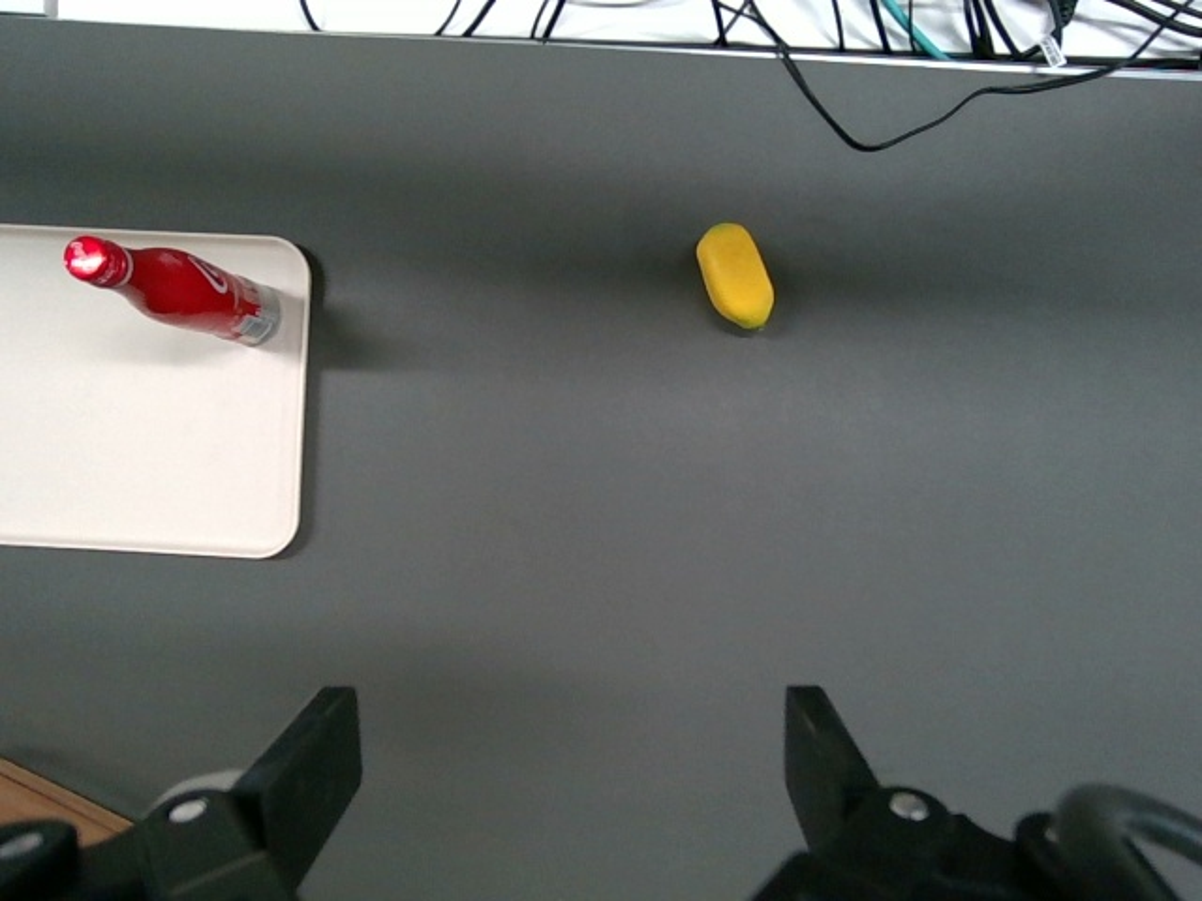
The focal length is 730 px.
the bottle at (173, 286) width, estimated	50 millimeters
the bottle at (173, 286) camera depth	476 millimeters
